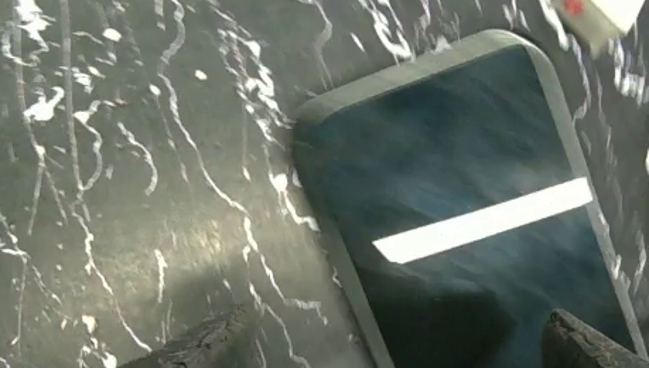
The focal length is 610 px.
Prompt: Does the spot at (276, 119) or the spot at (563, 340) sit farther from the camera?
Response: The spot at (276, 119)

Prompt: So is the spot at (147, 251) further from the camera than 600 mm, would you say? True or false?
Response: False

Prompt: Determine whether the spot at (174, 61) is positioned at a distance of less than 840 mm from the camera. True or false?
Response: True

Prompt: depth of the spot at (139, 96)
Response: 349 mm

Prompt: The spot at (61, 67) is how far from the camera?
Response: 340 mm

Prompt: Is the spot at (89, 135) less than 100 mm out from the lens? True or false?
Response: False

